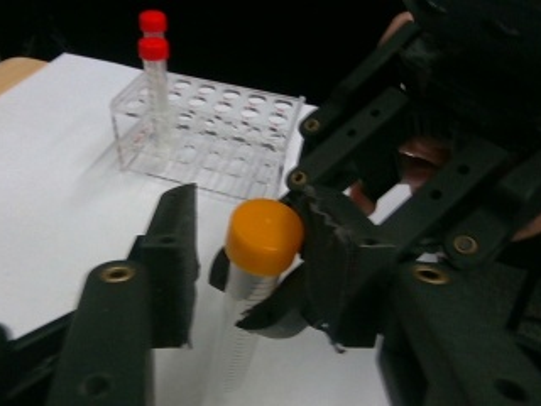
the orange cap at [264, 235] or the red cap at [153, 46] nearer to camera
orange cap
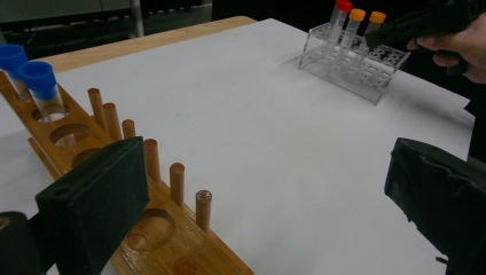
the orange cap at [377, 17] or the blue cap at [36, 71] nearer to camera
blue cap
